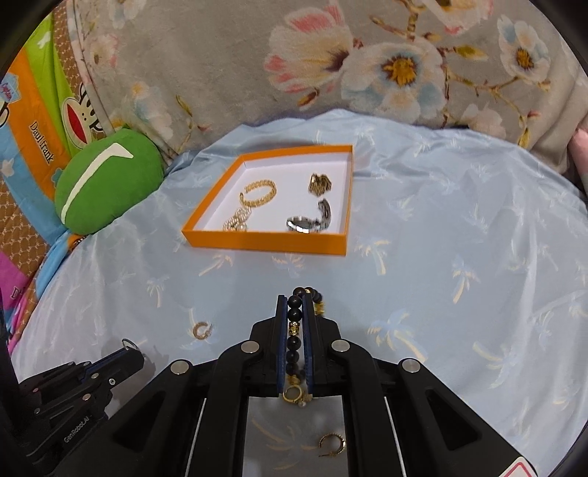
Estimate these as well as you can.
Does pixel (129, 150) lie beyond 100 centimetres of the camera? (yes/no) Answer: no
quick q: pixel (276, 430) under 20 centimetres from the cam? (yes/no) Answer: yes
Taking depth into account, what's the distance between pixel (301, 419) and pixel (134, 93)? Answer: It comes to 70.1 centimetres.
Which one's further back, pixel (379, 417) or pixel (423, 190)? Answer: Pixel (423, 190), by depth.
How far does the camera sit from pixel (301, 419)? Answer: 12.6 centimetres.
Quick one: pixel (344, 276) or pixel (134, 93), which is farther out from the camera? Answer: My answer is pixel (134, 93).
